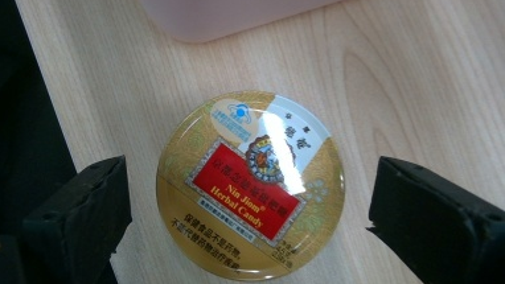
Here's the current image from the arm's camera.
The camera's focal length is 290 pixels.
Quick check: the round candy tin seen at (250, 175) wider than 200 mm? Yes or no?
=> No
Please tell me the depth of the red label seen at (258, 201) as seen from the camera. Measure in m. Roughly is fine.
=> 0.10 m
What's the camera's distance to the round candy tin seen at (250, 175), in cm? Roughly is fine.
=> 11 cm
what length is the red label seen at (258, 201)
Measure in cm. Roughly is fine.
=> 4 cm
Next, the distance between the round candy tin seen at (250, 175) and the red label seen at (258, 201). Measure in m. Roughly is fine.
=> 0.01 m
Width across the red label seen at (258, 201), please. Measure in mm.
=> 15 mm
